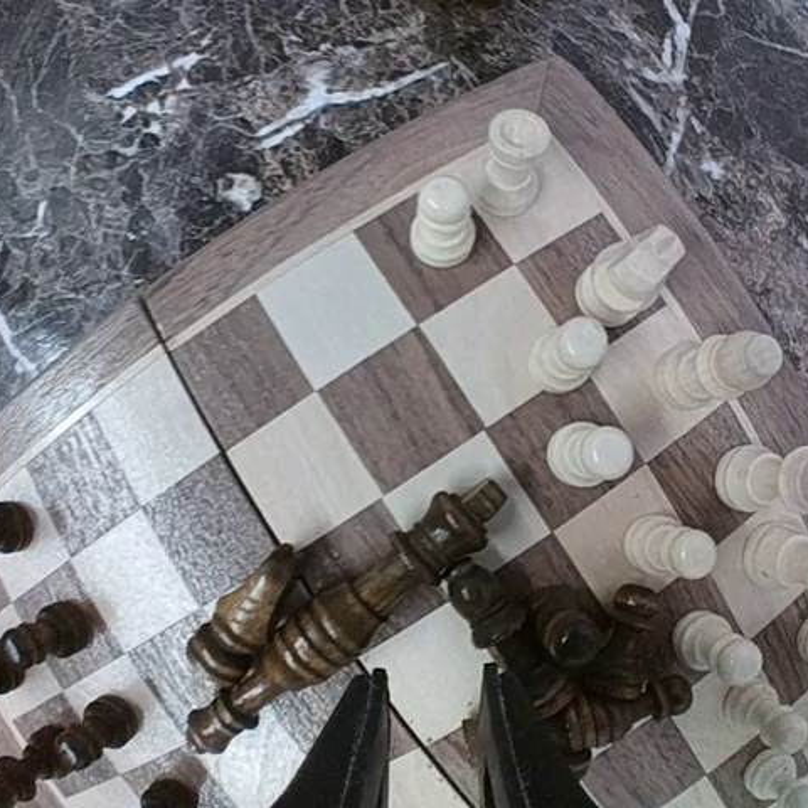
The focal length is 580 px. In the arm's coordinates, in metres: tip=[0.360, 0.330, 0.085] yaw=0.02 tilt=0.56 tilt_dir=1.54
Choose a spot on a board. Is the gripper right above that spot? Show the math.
Board: pixel (303, 382)
Going straight down, the gripper lands at: (430, 634)
Error right in the image ≈ -0.031 m
Error up in the image ≈ 0.063 m
Image right, in the arm's axes = (cos(yaw), sin(yaw)) = (cos(0.02), sin(0.02)) = (1.000, 0.020)
Image up, in the arm's axes = (-sin(yaw), cos(yaw)) = (-0.020, 1.000)
Move = error right · image right + error up · image up = -0.031 · (1.000, 0.020) + 0.063 · (-0.020, 1.000) = (-0.032, 0.062) m
Target = tip + move = (0.360, 0.330) + (-0.032, 0.062) = (0.328, 0.392) m
Distance to move = √((-0.032)² + 0.062²) = 0.070 m
Lined up (within 0.02 m)? 0.070 ≥ 0.02, so no
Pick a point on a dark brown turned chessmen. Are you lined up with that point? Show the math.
Dark brown turned chessmen: pixel (0, 529)
Going straight down, the gripper lands at: (430, 634)
Error right in the image ≈ -0.119 m
Error up in the image ≈ 0.022 m
Image right, in the arm's axes = (cos(yaw), sin(yaw)) = (cos(0.02), sin(0.02)) = (1.000, 0.020)
Image up, in the arm's axes = (-sin(yaw), cos(yaw)) = (-0.020, 1.000)
Move = error right · image right + error up · image up = -0.119 · (1.000, 0.020) + 0.022 · (-0.020, 1.000) = (-0.119, 0.020) m
Target = tip + move = (0.360, 0.330) + (-0.119, 0.020) = (0.241, 0.350) m
Distance to move = √((-0.119)² + 0.020²) = 0.121 m
Lined up (within 0.02 m)? 0.121 ≥ 0.02, so no
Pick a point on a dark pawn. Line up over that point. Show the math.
Dark pawn: pixel (108, 724)
Going straight down, the gripper lands at: (430, 634)
Error right in the image ≈ -0.088 m
Error up in the image ≈ -0.030 m
Image right, in the arm's axes = (cos(yaw), sin(yaw)) = (cos(0.02), sin(0.02)) = (1.000, 0.020)
Image up, in the arm's axes = (-sin(yaw), cos(yaw)) = (-0.020, 1.000)
Move = error right · image right + error up · image up = -0.088 · (1.000, 0.020) + (-0.030) · (-0.020, 1.000) = (-0.087, -0.032) m
Target = tip + move = (0.360, 0.330) + (-0.087, -0.032) = (0.273, 0.298) m
Distance to move = √((-0.087)² + (-0.032)²) = 0.093 m
Lined up already (within 0.02 m)? 0.093 ≥ 0.02, so no
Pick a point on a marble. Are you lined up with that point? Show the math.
Marble: pixel (95, 135)
Going straight down, the gripper lands at: (430, 634)
Error right in the image ≈ -0.124 m
Error up in the image ≈ 0.163 m
Image right, in the arm's axes = (cos(yaw), sin(yaw)) = (cos(0.02), sin(0.02)) = (1.000, 0.020)
Image up, in the arm's axes = (-sin(yaw), cos(yaw)) = (-0.020, 1.000)
Move = error right · image right + error up · image up = -0.124 · (1.000, 0.020) + 0.163 · (-0.020, 1.000) = (-0.127, 0.161) m
Target = tip + move = (0.360, 0.330) + (-0.127, 0.161) = (0.233, 0.491) m
Distance to move = √((-0.127)² + 0.161²) = 0.205 m
Lined up (within 0.02 m)? 0.205 ≥ 0.02, so no
